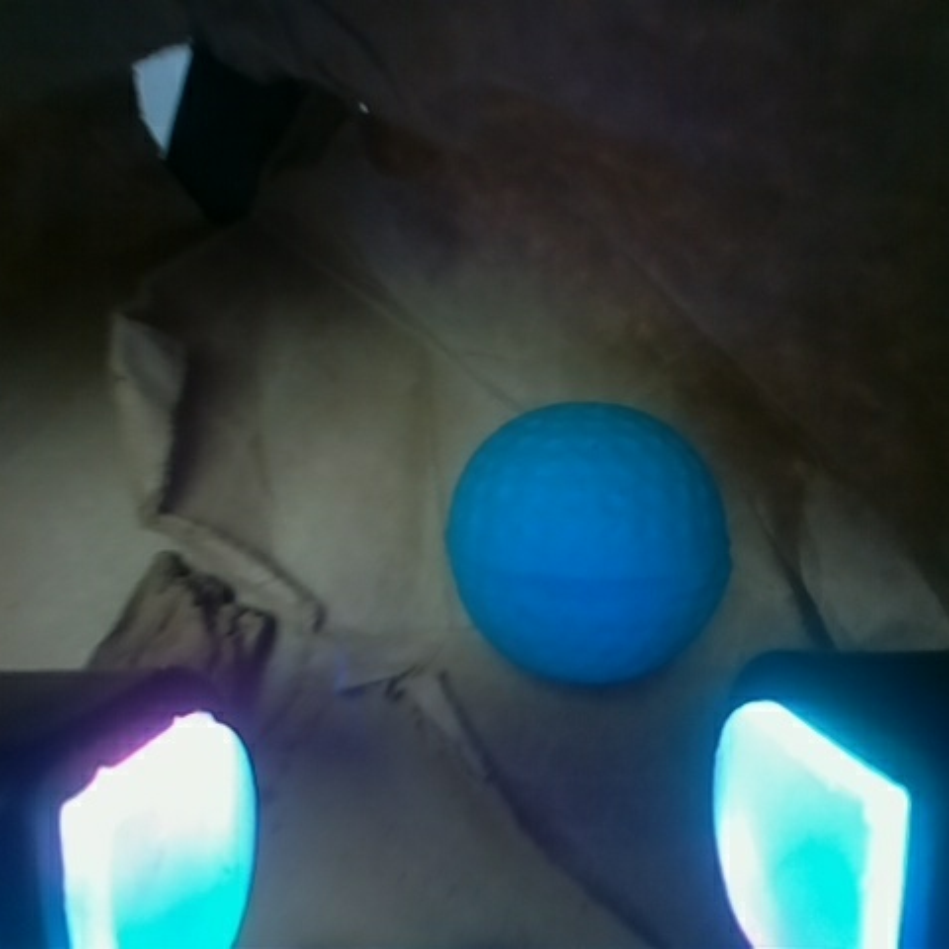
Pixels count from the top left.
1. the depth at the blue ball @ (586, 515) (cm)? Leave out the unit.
8.5
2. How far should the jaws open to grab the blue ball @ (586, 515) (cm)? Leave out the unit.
3.8
